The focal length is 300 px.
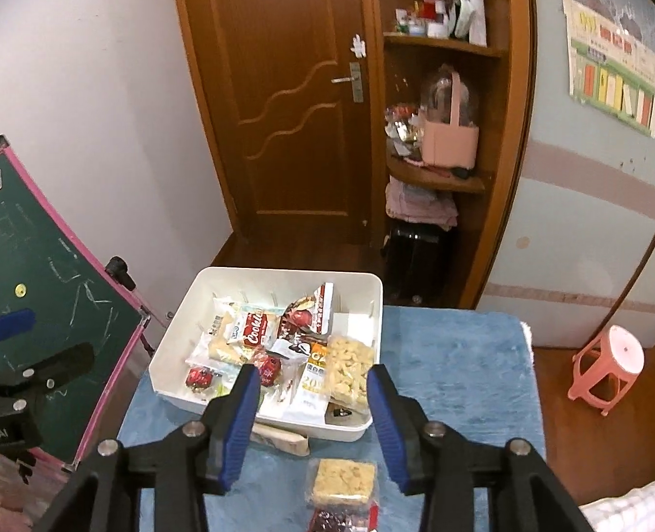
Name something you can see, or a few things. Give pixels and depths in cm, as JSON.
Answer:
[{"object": "dark red packet", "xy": [344, 529], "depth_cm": 24.8}, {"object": "white tray", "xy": [363, 285], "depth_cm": 47.3}]

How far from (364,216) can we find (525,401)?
137.0cm

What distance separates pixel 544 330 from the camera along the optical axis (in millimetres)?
1044

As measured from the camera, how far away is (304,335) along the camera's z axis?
17.81 inches

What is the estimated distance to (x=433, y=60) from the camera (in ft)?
3.22

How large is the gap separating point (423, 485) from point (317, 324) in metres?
0.38

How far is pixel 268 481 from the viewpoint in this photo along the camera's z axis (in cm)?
31.1

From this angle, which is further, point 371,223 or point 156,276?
point 371,223

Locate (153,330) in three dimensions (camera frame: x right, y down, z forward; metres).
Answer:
(-0.761, 0.268, 1.127)

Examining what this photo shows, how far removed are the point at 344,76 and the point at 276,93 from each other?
1.084ft

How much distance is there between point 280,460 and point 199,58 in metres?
1.63

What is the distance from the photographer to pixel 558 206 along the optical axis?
695 mm

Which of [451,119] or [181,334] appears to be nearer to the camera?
[181,334]

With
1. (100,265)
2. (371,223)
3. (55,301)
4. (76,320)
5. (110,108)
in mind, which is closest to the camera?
(55,301)

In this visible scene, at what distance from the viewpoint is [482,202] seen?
811mm

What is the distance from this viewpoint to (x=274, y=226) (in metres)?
1.77

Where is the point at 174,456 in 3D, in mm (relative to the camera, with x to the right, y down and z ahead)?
(-39, 49, 58)

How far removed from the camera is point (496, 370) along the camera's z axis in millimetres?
403
